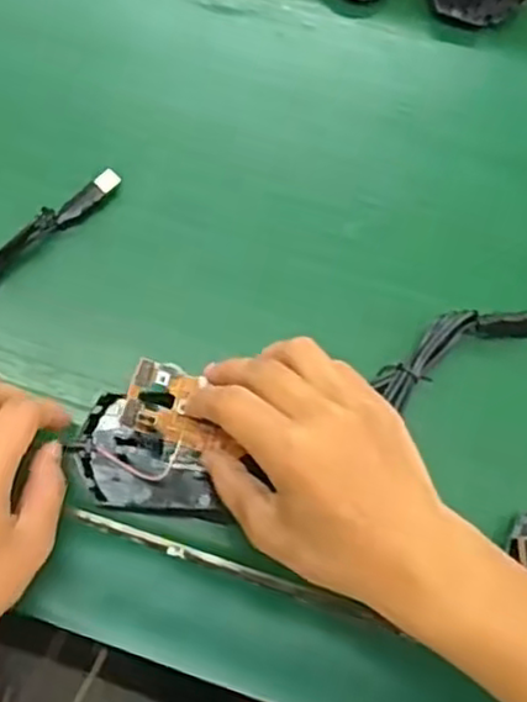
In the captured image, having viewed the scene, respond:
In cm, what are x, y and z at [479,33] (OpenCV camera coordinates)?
(13.9, -20.7, 53.3)

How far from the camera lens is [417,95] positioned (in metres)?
0.517

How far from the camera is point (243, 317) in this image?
1.568 feet

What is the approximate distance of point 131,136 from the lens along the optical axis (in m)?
0.508

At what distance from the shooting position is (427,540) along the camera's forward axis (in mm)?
358

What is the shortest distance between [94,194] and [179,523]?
197 mm

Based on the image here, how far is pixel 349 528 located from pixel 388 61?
0.315 meters

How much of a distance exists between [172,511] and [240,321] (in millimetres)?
115

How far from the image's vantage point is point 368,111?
0.512m

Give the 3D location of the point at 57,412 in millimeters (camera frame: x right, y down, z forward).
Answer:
(-105, 31, 410)

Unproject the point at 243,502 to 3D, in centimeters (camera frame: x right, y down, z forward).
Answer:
(-1.0, 6.9, 38.6)

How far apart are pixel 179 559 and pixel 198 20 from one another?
0.340 m

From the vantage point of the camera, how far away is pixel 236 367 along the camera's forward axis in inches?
15.68

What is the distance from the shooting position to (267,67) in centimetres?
51.6

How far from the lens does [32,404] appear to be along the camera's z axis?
39.8 centimetres

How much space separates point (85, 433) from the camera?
442mm
